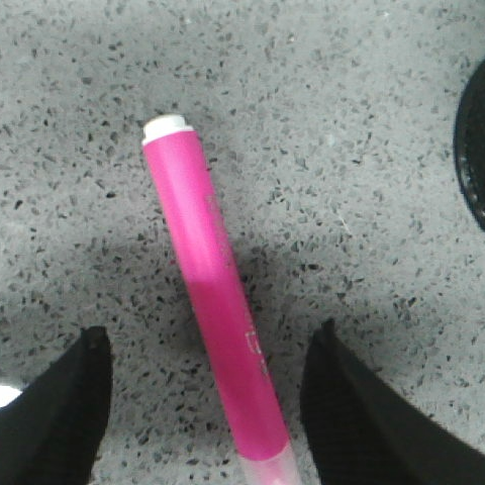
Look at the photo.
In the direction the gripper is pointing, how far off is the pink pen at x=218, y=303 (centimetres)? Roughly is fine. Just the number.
2

